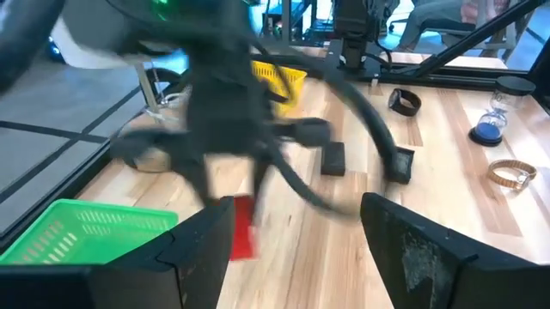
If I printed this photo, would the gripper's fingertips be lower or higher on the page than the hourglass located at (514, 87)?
lower
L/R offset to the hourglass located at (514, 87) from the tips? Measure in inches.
right: 12.2 in
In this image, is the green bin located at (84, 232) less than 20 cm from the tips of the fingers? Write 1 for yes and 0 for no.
0
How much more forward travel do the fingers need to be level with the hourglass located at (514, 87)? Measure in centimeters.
about 28.5 cm
